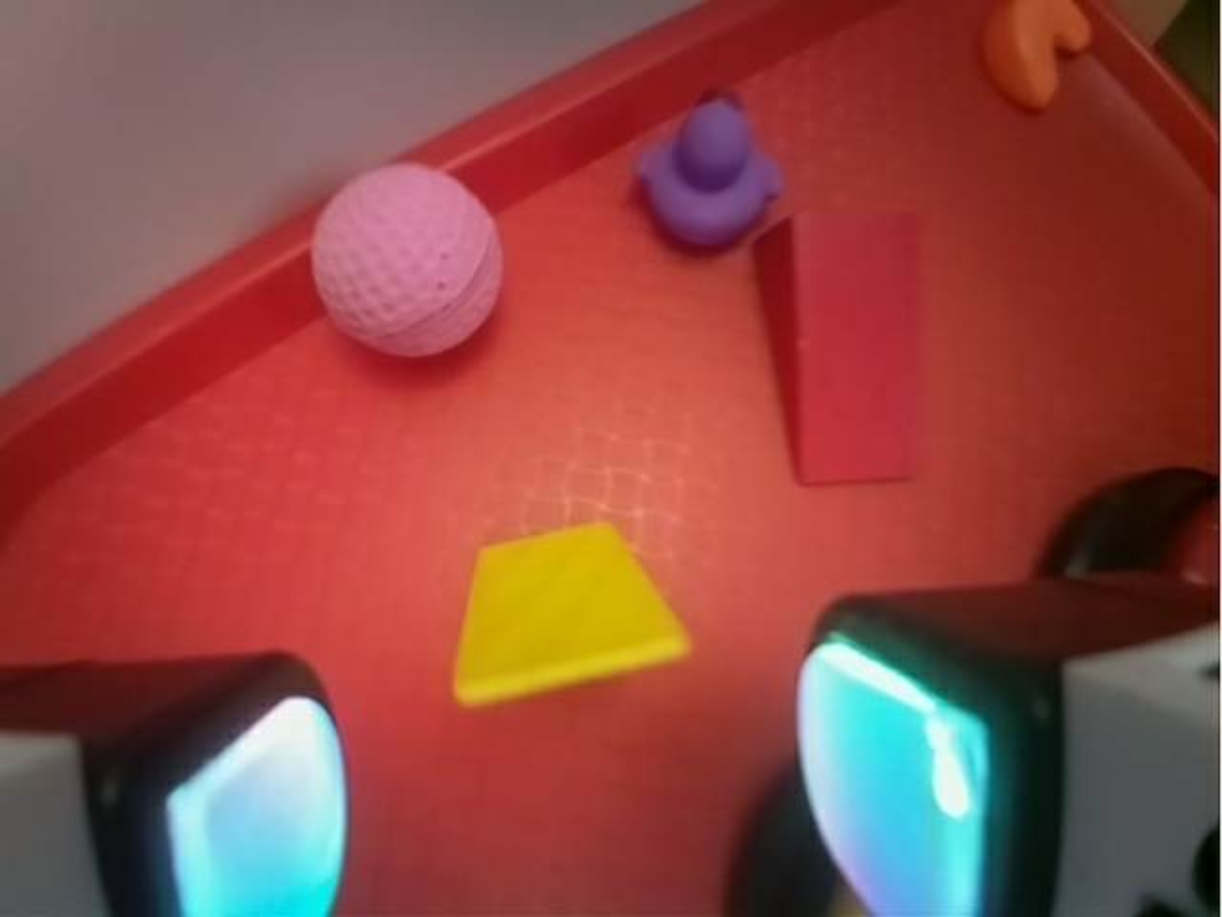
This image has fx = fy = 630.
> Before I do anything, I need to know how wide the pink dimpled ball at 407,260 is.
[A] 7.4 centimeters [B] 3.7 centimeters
B
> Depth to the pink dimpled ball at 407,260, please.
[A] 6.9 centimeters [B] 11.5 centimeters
B
